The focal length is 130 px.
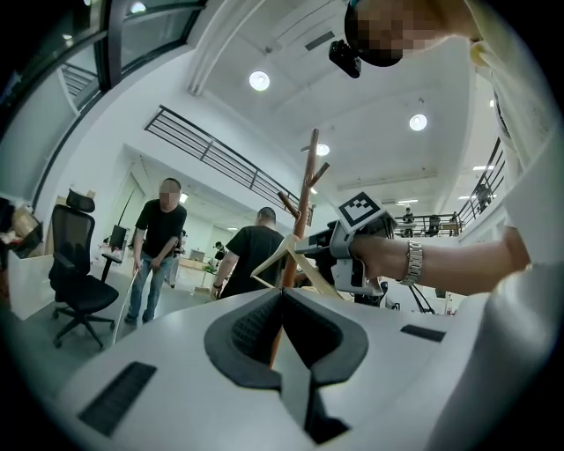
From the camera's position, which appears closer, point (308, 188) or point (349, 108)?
point (308, 188)

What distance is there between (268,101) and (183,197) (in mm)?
4309

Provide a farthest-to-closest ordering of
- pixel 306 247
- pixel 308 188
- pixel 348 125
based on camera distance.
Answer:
pixel 348 125, pixel 308 188, pixel 306 247

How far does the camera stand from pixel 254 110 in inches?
147.46

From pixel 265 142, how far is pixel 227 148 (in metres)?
1.773

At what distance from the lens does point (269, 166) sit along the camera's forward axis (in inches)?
182.60

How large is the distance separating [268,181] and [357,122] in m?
3.884

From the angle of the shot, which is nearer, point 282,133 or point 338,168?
point 282,133

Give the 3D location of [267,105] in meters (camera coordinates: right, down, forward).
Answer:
(-0.464, -4.098, 3.677)

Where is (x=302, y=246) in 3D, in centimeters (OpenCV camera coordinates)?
(4.6, 4.7, 27.8)

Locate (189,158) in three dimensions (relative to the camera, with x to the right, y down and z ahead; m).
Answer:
(-2.182, -1.565, 2.649)

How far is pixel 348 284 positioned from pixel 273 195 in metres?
4.630

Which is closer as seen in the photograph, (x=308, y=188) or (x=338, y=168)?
(x=308, y=188)

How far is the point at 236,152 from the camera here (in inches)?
140.93

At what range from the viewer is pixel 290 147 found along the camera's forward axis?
5.233 m

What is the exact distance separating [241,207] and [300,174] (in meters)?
3.458

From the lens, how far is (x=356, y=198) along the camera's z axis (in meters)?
0.208

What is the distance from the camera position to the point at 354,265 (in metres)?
0.186

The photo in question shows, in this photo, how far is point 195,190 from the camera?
11.036 ft

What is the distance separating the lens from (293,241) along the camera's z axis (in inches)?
14.06

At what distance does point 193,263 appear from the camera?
314.2cm

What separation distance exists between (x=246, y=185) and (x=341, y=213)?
13.133 feet

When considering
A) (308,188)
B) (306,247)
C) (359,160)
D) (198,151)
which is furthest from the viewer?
(359,160)
